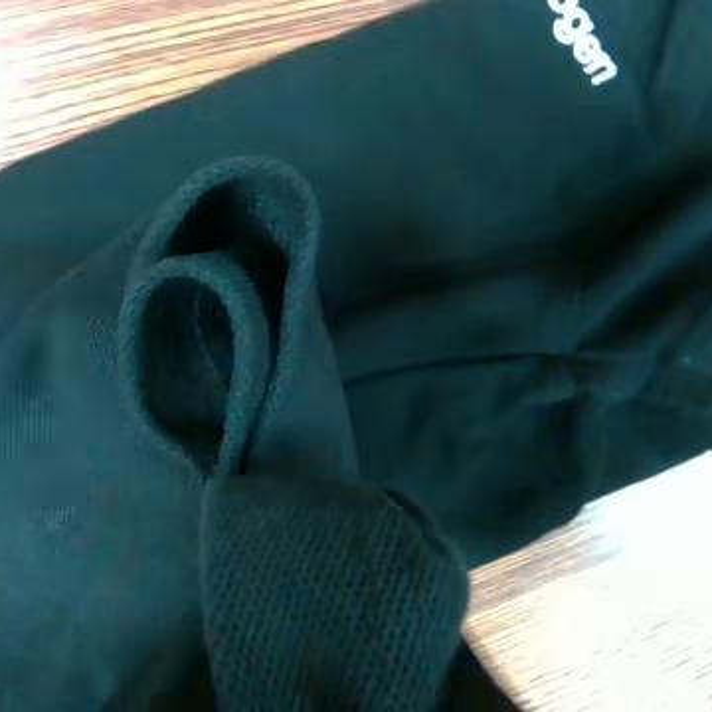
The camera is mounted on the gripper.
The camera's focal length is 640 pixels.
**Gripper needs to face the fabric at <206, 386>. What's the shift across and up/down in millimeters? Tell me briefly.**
Roughly 24 millimeters to the left and 15 millimeters up.

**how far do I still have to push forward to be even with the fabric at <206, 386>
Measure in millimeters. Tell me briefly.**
34 millimeters forward.

